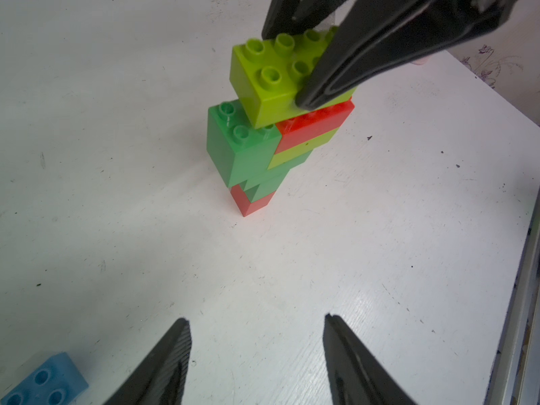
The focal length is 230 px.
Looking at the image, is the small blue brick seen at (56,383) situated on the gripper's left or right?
Left
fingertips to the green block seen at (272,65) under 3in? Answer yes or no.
No
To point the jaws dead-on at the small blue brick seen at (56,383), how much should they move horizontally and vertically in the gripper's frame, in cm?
13.9cm to the left, 8.6cm down
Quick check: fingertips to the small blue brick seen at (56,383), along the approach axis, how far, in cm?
2.2cm
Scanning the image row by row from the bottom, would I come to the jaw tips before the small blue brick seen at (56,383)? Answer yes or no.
No
